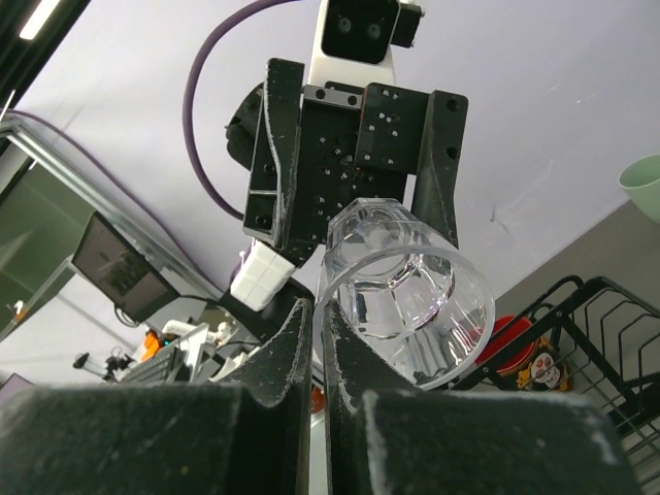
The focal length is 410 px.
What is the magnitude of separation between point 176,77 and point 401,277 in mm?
705

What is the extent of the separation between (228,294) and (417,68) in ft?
1.743

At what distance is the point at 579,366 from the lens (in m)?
0.615

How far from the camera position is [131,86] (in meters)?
0.742

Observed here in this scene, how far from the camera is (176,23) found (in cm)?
69.5

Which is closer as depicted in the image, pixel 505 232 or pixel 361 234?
pixel 361 234

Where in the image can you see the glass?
(407, 307)

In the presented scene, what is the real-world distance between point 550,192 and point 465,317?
79.7 centimetres

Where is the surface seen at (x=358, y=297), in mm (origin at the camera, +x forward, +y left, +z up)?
(196, -14, -23)

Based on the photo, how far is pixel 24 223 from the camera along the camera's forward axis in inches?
147.45

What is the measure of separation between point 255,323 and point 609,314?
0.556 metres

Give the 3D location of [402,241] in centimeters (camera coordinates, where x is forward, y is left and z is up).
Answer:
(15.6, -2.8, 0.4)

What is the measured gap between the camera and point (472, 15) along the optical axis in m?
0.702

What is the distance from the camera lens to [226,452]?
0.101ft

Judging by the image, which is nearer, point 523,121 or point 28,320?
point 523,121

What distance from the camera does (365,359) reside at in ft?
0.295

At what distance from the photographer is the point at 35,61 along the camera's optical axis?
2844 mm

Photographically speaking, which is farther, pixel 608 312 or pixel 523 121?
pixel 523 121
